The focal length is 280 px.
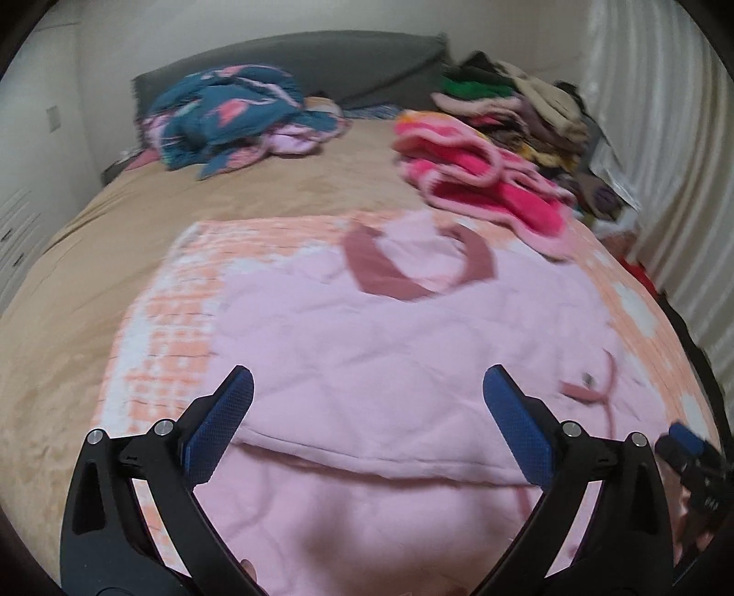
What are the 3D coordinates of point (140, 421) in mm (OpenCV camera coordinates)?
(-271, 154, 229)

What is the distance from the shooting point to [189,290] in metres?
0.391

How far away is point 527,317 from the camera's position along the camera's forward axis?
29.5 centimetres

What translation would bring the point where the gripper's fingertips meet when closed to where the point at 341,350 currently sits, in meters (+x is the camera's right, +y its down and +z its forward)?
(-0.022, 0.016, 0.111)

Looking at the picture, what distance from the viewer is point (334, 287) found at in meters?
0.300

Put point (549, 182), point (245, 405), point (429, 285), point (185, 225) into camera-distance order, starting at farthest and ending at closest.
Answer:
point (549, 182)
point (185, 225)
point (429, 285)
point (245, 405)

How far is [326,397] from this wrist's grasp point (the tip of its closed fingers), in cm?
9.8

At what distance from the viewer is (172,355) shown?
11.98 inches

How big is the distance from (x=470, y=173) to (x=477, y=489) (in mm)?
596

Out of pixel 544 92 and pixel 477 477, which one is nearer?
pixel 477 477

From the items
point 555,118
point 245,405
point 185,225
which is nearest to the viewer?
point 245,405

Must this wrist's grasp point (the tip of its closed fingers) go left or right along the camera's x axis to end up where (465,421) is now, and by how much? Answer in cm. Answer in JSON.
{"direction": "right", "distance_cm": 7.5}

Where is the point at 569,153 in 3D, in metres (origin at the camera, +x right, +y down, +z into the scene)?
(1.249, -0.853, 1.257)

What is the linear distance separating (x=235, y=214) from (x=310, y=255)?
0.308 m

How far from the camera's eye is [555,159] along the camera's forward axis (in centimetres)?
128.3

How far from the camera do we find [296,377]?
224mm

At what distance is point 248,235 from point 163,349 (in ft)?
0.898

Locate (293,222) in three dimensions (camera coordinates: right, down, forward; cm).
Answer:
(-14.4, -13.7, 53.6)

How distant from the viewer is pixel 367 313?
27.2 cm

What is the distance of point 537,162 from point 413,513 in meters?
1.728

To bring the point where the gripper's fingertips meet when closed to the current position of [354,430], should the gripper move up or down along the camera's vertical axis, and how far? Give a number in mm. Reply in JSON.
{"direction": "down", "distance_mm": 65}

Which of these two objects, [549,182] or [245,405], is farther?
[549,182]

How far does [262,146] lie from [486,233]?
0.783 metres

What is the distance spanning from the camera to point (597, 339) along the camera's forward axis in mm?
264

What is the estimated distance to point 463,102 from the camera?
129.8cm

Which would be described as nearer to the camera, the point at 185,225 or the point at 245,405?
the point at 245,405

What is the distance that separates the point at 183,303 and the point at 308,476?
1.059ft
